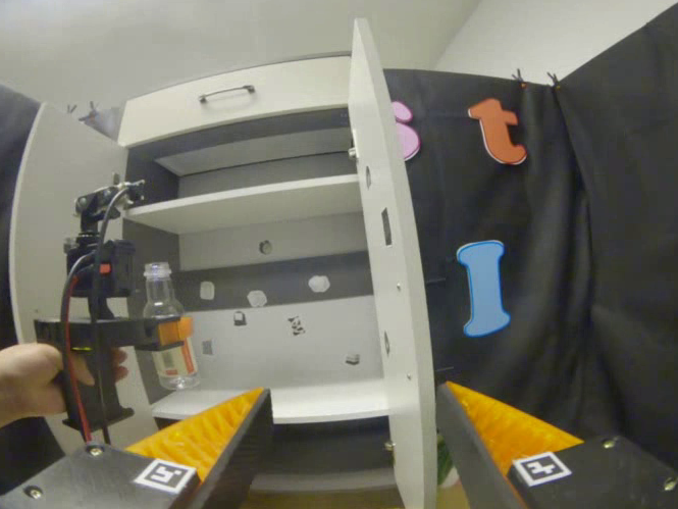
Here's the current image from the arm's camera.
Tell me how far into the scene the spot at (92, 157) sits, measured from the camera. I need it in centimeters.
Roughly 42.1 centimeters.

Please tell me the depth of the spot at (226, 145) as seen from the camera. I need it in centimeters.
The depth is 65.3 centimeters.

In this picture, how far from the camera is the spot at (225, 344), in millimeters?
Its depth is about 775 millimeters.

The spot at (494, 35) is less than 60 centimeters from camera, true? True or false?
False.

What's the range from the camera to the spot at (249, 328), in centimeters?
Maybe 77.8 centimeters.

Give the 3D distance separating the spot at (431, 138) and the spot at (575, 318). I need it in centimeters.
Somewhere around 82.0 centimeters.

